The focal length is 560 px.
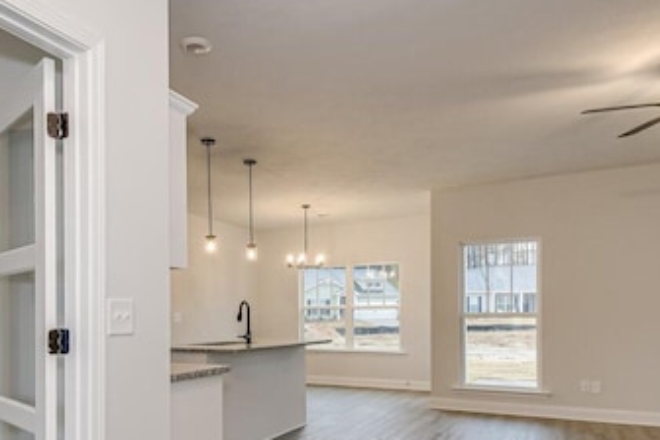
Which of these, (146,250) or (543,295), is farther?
(543,295)

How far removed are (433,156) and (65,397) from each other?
4.72 m

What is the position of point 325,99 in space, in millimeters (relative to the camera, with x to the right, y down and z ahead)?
(-63, -855, 4263)

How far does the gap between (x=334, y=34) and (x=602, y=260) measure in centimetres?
475

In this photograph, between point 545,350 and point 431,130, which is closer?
point 431,130

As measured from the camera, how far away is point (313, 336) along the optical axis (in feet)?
31.5

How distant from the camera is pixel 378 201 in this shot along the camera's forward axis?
8067 millimetres

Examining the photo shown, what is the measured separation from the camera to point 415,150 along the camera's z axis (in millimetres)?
5682

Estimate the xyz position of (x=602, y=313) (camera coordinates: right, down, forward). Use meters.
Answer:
(2.97, 1.08, 6.62)

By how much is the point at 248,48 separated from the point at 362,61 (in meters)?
0.73

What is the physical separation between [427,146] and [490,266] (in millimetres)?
2325

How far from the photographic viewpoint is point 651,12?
3.33 meters

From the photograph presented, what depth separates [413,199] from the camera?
26.3ft

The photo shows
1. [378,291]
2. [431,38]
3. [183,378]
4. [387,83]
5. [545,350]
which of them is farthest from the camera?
[378,291]

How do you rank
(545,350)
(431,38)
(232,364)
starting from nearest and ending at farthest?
(431,38)
(232,364)
(545,350)

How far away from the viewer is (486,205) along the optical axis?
7.29 metres

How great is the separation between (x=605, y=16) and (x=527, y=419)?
15.1ft

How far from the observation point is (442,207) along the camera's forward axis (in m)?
7.46

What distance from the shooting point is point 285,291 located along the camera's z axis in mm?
9826

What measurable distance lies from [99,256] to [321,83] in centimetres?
249

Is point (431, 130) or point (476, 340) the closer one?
point (431, 130)

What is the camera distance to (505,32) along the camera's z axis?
3.43 m

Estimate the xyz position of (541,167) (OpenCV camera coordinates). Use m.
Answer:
(2.25, -0.52, 6.63)
